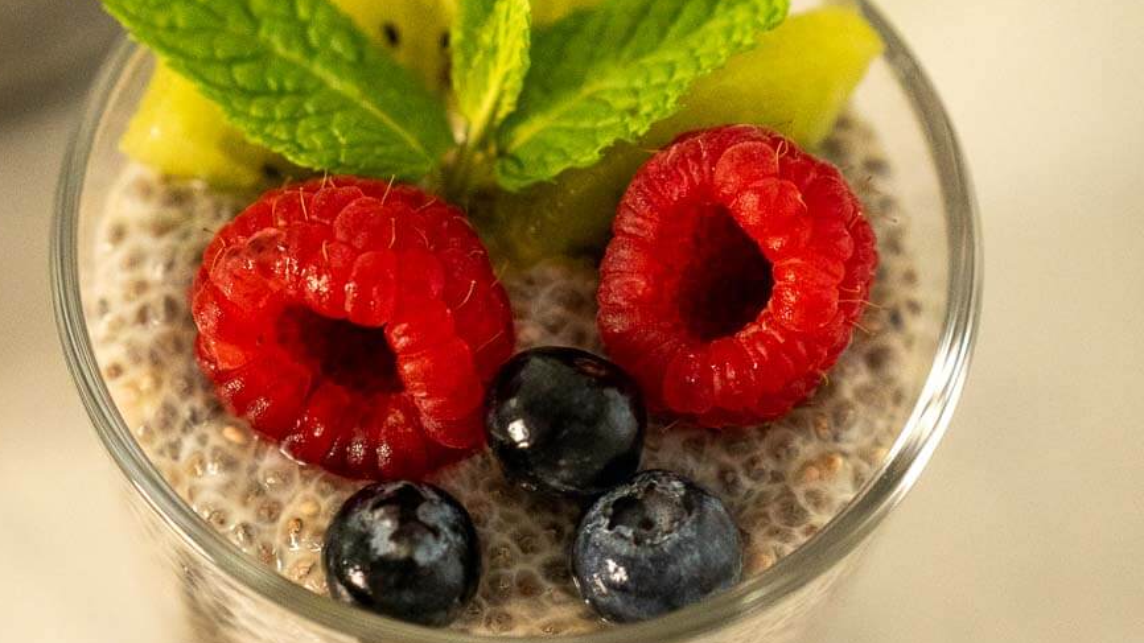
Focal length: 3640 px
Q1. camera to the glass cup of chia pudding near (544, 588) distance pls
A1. Close to 27.6 cm.

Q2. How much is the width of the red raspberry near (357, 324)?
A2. Best guess: 2.2 cm.

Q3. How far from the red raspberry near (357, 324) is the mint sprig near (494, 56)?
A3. Roughly 2.3 cm.

